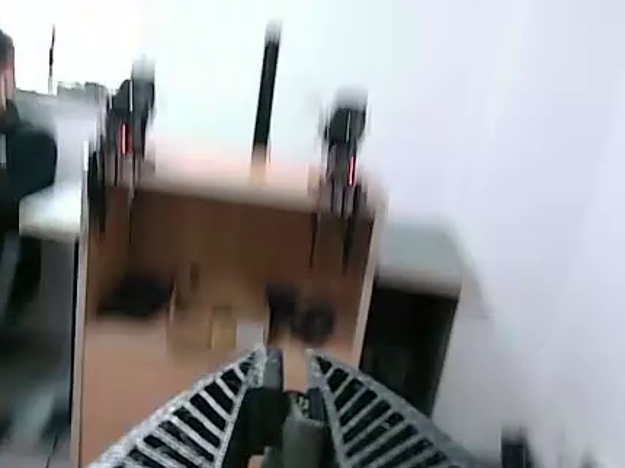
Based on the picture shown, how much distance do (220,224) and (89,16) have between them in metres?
1.41

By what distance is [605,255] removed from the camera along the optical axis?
163.6 cm

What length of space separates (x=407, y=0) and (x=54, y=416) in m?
1.68

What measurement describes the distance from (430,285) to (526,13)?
30.85 inches

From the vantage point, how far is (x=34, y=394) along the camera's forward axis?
2.24 meters

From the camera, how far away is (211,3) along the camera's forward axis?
6.277 feet

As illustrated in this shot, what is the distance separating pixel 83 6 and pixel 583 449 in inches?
85.99

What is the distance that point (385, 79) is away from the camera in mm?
1956

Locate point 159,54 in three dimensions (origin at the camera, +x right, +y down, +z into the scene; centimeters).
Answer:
(-44.9, -52.5, 195.7)

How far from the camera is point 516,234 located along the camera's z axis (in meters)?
1.92

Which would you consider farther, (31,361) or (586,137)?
(31,361)

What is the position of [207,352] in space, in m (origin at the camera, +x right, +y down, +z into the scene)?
(-0.216, 0.243, 1.352)

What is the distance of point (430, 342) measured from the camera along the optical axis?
6.630 ft

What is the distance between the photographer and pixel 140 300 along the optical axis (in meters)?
1.41

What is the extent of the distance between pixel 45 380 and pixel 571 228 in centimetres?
180.8

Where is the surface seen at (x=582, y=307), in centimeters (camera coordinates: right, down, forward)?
(70.3, 19.2, 172.3)

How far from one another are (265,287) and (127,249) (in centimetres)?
31.2

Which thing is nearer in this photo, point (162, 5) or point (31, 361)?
point (162, 5)

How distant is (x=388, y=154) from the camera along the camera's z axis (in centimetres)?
201.6

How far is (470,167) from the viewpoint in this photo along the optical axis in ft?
6.59
